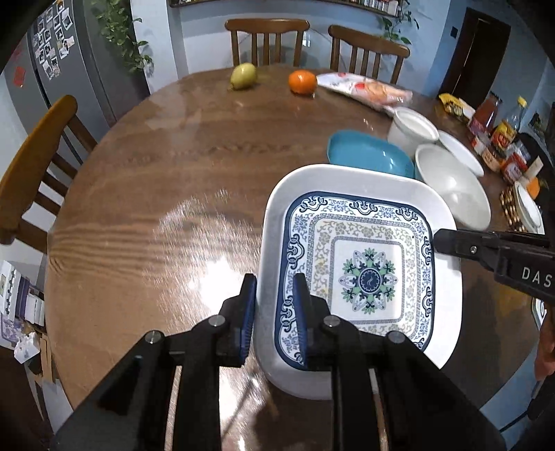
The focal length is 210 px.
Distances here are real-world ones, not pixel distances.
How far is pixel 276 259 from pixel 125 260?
186 mm

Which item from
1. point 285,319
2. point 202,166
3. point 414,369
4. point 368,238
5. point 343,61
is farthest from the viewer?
point 343,61

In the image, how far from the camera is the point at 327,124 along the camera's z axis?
33.2 centimetres

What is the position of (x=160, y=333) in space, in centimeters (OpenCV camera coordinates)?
(-4.5, 4.1, 6.5)

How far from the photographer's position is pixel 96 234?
0.207 meters

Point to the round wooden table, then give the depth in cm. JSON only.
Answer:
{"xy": [167, 180], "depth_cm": 25.4}

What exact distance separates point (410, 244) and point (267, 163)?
0.202m

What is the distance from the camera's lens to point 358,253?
13.6 cm

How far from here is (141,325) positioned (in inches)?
6.33

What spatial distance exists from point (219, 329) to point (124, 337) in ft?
0.566

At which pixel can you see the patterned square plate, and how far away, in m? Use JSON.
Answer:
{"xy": [361, 271], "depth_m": 0.132}

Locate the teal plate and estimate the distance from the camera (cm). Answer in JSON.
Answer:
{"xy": [368, 153], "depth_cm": 28.7}

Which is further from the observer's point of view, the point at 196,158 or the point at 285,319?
the point at 196,158

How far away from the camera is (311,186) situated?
152 millimetres

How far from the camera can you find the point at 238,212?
23.2 centimetres

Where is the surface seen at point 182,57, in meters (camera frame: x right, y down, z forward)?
(-0.619, -1.090, 0.931)

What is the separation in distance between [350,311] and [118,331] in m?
0.221

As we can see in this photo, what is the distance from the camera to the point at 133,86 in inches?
34.11

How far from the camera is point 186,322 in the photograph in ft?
0.553

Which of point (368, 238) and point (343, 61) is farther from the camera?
point (343, 61)
